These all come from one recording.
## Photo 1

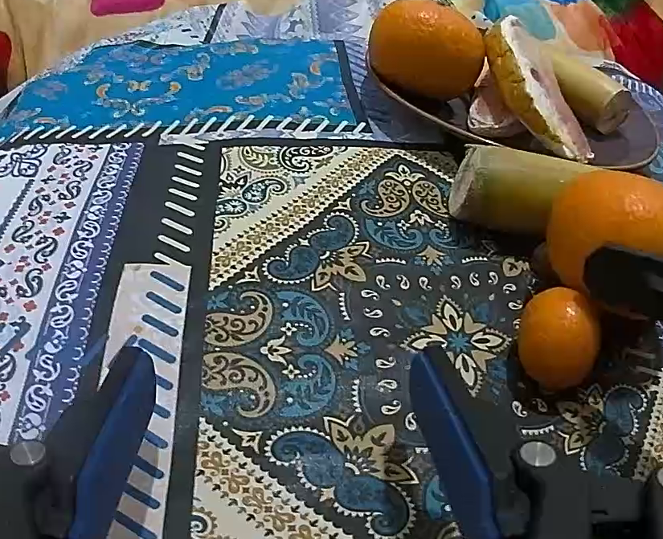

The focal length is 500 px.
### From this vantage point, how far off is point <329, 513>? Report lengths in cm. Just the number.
12.2

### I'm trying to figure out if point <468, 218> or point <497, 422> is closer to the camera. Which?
point <497, 422>

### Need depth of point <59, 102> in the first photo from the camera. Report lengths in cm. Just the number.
25.6

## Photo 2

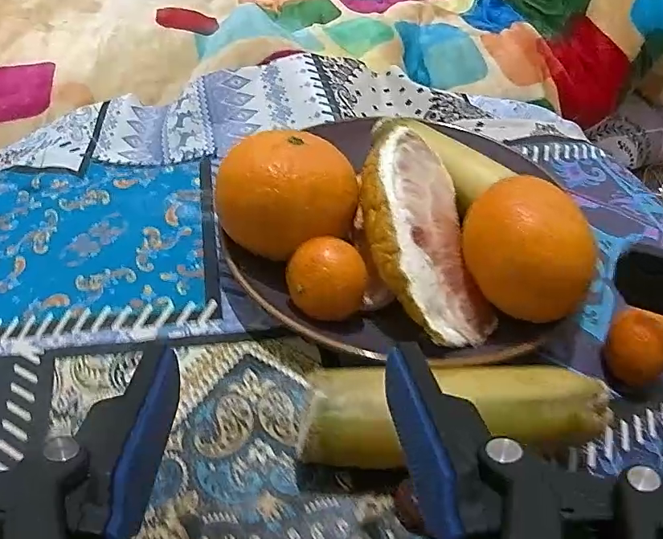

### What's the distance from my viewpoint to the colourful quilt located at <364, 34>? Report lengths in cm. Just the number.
56.0

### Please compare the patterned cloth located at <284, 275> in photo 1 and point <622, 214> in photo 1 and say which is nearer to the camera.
point <622, 214> in photo 1

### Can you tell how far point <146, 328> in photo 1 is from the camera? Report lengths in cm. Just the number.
16.0

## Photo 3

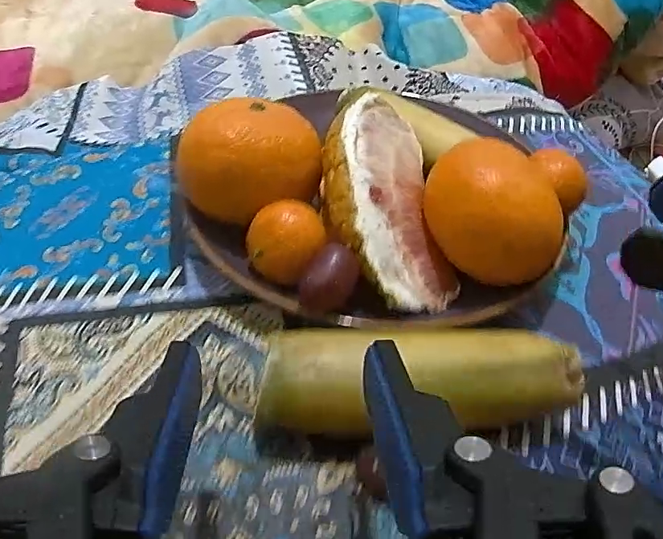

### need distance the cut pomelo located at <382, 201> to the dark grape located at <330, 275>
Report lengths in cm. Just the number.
3.8

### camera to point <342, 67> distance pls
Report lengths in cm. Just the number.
45.0

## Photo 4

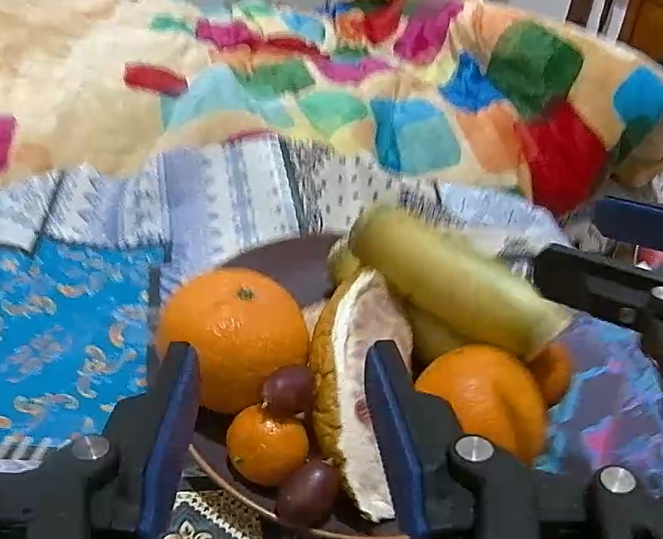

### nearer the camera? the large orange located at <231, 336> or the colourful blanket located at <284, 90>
large orange

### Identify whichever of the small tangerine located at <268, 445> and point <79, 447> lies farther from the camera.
small tangerine located at <268, 445>

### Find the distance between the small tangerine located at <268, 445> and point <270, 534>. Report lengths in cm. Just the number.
4.6

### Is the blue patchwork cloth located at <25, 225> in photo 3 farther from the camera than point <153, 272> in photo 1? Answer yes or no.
yes

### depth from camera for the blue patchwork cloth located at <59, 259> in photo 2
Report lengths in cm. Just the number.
23.5

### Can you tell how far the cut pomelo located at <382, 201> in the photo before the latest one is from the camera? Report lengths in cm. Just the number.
19.2

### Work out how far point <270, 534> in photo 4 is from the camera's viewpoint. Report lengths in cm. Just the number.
18.5

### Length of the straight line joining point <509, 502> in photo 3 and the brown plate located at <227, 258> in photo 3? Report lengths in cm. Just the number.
16.0

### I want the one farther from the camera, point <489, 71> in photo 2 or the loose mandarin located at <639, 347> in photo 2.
point <489, 71> in photo 2

